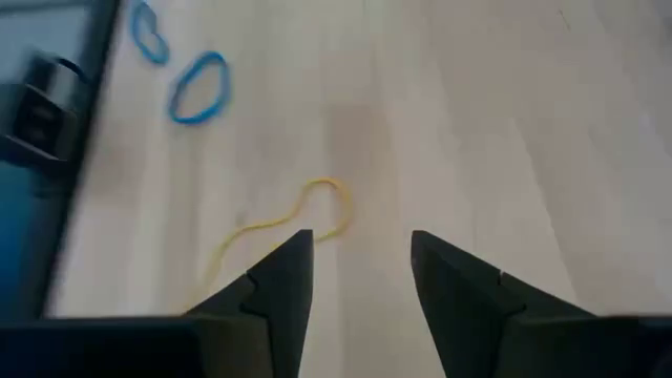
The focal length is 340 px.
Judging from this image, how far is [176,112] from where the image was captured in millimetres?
275

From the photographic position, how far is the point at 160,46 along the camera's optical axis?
12.01 inches

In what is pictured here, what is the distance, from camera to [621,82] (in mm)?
257

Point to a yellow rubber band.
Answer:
(285, 222)

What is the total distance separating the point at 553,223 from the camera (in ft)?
0.722

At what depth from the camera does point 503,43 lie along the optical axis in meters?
0.279

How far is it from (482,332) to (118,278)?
0.239m

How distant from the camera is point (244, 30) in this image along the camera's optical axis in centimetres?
30.5

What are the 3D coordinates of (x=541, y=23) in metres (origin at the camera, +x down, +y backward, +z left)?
(-0.138, -0.284, -0.174)

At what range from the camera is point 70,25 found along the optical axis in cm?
32.2

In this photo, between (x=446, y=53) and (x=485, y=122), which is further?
(x=446, y=53)

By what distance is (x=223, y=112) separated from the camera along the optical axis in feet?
0.892

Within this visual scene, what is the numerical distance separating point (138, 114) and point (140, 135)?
0.84 inches

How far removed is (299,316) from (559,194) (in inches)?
8.51

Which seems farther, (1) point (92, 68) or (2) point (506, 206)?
(1) point (92, 68)

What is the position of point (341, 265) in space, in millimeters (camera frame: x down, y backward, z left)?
(50, -220, -5)

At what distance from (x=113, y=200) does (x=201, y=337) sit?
26.2cm
